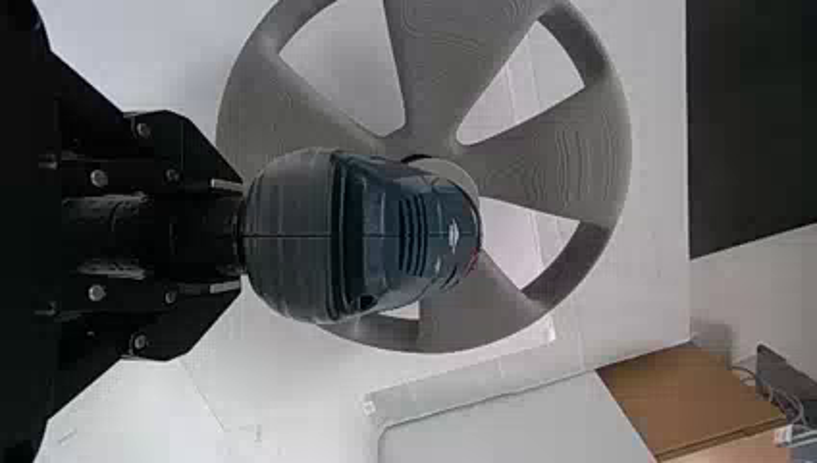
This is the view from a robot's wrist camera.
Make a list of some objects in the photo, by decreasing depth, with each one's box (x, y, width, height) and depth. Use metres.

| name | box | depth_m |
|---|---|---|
| brown cardboard box | [599, 345, 185, 116] | 1.089 |
| gray spoked wheel | [218, 0, 412, 353] | 0.267 |

